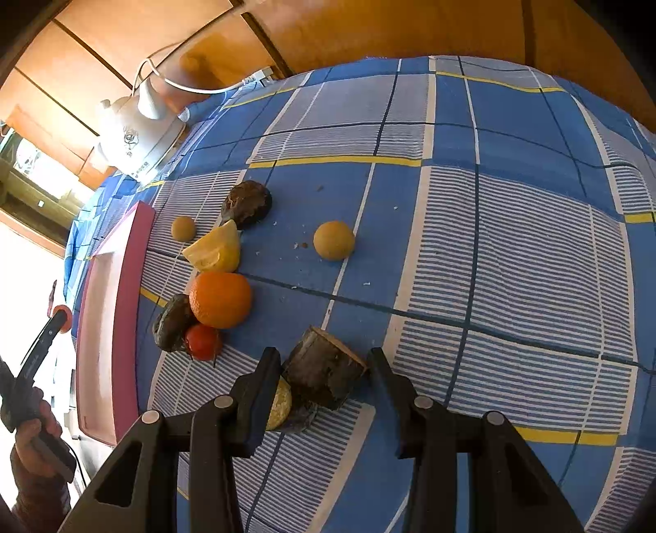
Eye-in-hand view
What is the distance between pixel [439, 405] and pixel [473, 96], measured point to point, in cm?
About 26.0 centimeters, straight-line.
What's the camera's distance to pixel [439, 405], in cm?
Roughly 7.3 centimeters.
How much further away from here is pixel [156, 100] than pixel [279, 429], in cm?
Estimated 15.1 centimeters.
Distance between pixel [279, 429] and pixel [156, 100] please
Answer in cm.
About 48.2 centimeters, straight-line.
